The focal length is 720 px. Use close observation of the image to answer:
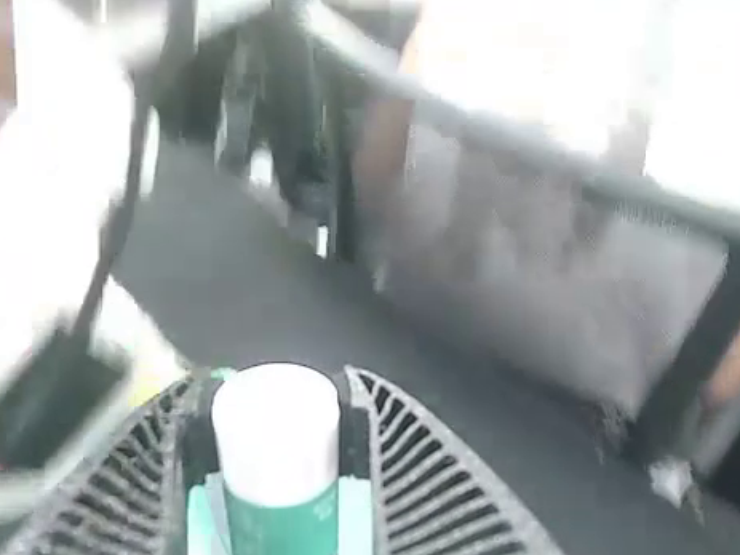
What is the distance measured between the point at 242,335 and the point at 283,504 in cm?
45.1

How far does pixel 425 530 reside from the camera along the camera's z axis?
0.091 metres

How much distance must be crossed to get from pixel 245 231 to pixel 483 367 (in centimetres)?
27.1

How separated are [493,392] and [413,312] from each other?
107mm

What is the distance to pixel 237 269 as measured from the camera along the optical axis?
25.40 inches

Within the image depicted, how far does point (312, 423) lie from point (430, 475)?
0.078 feet

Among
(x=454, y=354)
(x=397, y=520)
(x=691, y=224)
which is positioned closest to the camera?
(x=397, y=520)

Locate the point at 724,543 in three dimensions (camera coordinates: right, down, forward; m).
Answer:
(0.240, 0.180, 0.504)

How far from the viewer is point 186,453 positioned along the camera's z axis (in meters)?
0.114

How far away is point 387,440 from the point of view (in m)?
0.107

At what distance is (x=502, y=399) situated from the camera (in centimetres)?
58.0

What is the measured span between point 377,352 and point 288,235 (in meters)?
0.197

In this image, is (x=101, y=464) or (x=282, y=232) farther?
(x=282, y=232)

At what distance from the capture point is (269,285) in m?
0.637

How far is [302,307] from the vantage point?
616mm

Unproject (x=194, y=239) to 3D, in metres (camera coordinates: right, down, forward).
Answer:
(-0.165, -0.036, 0.675)

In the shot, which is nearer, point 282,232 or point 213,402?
point 213,402

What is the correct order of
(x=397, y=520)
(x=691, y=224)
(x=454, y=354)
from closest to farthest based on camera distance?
(x=397, y=520)
(x=691, y=224)
(x=454, y=354)

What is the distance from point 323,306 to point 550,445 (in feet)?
0.711

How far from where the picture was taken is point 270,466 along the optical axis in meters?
0.112

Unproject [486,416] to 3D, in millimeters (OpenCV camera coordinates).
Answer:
(88, 106, 555)

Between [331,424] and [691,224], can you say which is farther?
[691,224]

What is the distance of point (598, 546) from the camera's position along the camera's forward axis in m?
0.469
